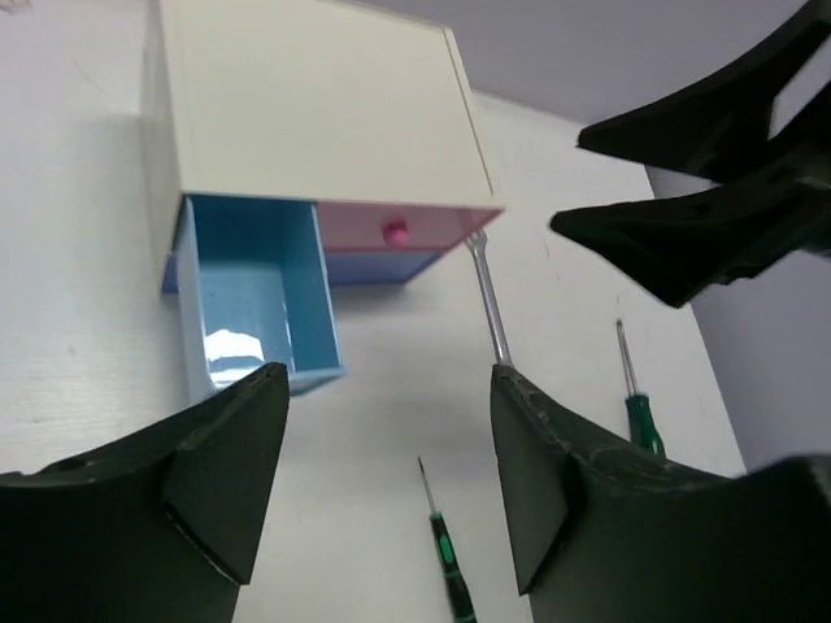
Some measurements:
Operator: depth of the small dark-handled screwdriver at pixel (457, 587)
Use inches. A rough figure will do.
Robot: 17 inches
Operator: Looking at the image, how far left or right of the fingertips is the light blue drawer at pixel (255, 304)? Use inches. A rough figure will do.
Robot: left 4 inches
Operator: Where is the small dark-handled screwdriver at pixel (457, 587) left-right relative to the gripper fingers, and how far? Use inches. A rough figure will do.
Robot: right 2 inches
Operator: Please report the distance between the fingertips and the pink knob. Use inches. A rough figure will do.
Robot: 9 inches
